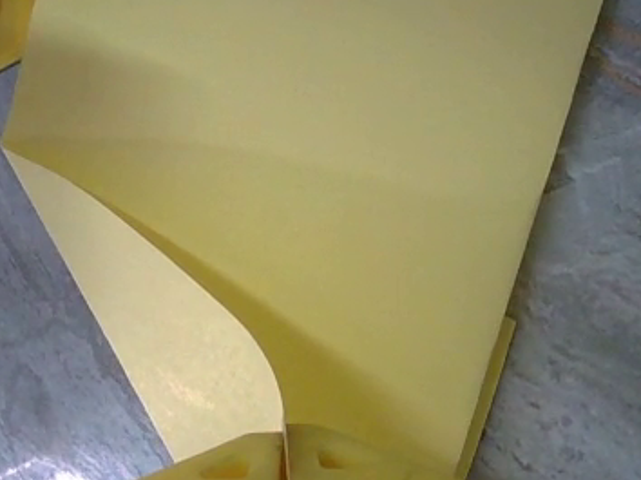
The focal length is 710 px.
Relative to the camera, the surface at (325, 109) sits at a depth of 12 cm.
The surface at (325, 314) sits 12 cm from the camera.
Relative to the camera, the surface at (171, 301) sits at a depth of 14 cm.
